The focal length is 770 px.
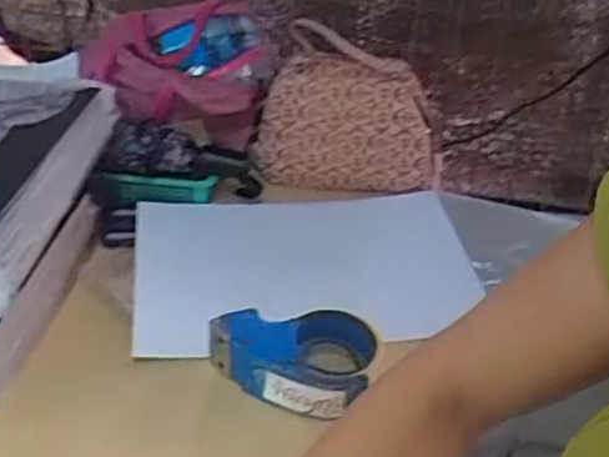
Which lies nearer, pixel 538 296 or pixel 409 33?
pixel 538 296

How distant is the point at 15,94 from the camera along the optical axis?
32.28 inches

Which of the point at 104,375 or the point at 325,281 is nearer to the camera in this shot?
the point at 104,375

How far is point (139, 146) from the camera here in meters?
0.957

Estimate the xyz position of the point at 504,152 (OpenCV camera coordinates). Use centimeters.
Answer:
(31.6, -11.9, 121.3)

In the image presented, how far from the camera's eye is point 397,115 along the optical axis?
3.274 feet

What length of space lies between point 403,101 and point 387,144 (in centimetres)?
6.0

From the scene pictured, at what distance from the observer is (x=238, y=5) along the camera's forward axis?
1.093 metres

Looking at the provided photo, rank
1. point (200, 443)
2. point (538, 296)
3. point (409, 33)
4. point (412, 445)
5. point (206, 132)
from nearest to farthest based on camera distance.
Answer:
point (538, 296) → point (412, 445) → point (200, 443) → point (206, 132) → point (409, 33)

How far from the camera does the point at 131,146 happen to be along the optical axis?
0.956 meters

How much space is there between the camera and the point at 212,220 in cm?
100.7

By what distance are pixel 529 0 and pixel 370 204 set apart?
0.397m

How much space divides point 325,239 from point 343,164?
0.345 feet

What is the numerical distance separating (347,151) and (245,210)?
159 mm

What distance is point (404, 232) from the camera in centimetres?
105.2

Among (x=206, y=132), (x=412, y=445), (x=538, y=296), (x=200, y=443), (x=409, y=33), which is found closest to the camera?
(x=538, y=296)

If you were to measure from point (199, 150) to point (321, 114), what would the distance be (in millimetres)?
167

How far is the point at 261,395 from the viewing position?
0.738 m

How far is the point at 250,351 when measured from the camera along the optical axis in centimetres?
73.7

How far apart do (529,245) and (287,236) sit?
1.148ft

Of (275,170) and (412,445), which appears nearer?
(412,445)

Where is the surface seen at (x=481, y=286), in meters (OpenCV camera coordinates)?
(0.244, 0.080, 1.063)

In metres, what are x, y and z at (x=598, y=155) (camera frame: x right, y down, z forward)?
(0.467, -0.116, 1.220)
